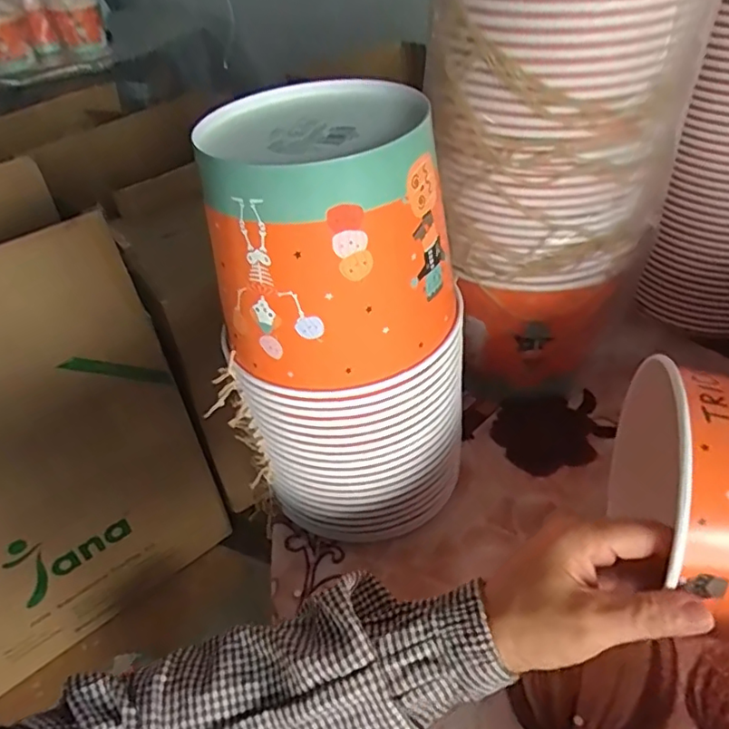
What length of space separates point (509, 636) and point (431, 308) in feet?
0.594

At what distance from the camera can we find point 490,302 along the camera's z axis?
18.70 inches

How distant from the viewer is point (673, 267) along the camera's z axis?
21.41 inches

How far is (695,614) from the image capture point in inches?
10.64

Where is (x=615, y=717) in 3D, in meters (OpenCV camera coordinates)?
(0.143, 0.202, 0.333)

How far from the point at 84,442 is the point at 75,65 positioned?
1297 mm

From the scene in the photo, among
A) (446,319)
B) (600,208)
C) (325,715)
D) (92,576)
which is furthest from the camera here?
(92,576)

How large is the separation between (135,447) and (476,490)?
0.762 m

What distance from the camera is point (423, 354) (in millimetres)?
355

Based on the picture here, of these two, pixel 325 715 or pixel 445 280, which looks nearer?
pixel 325 715

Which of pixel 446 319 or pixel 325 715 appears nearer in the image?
pixel 325 715

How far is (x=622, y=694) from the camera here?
0.342m

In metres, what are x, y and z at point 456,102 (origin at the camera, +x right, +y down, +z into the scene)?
(0.061, -0.175, 0.389)

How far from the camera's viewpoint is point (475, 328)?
1.645 ft

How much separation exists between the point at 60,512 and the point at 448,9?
989 mm

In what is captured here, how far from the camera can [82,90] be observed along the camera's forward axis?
70.94 inches

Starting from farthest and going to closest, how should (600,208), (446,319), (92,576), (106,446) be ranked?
1. (92,576)
2. (106,446)
3. (600,208)
4. (446,319)

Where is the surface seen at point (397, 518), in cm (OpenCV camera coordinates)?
(2.5, 11.6, 44.0)

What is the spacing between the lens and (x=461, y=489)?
1.516ft

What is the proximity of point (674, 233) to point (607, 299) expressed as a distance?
11.8 cm

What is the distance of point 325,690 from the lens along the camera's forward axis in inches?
11.54

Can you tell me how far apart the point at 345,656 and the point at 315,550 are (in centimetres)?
14.1

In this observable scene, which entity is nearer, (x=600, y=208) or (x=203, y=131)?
(x=203, y=131)
